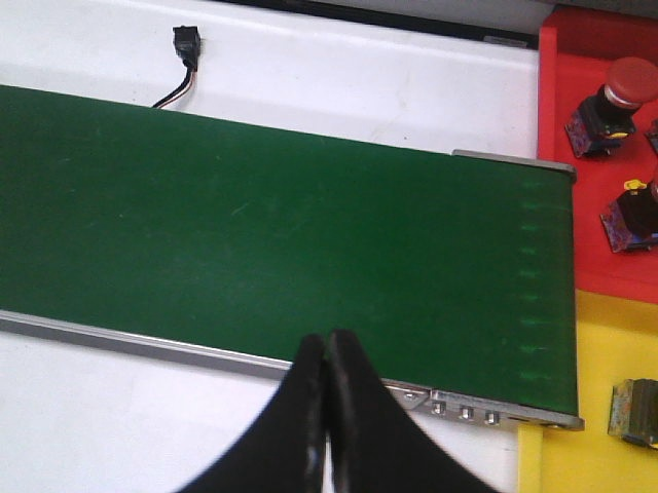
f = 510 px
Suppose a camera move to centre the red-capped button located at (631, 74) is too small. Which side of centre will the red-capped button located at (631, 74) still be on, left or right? Right
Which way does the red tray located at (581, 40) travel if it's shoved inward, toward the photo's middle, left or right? Left
